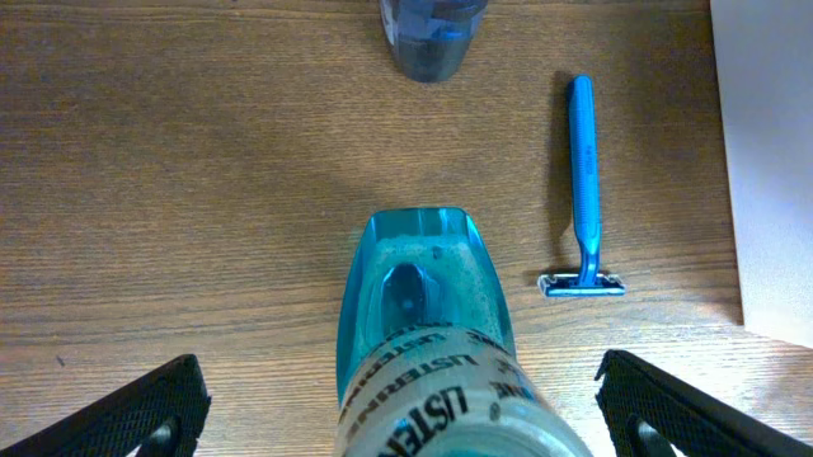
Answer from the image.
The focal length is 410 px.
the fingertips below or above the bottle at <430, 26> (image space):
below
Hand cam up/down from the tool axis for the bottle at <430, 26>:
up
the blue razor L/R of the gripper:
right
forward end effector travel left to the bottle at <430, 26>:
0.110 metres
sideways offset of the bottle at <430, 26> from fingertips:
0.009 metres to the right
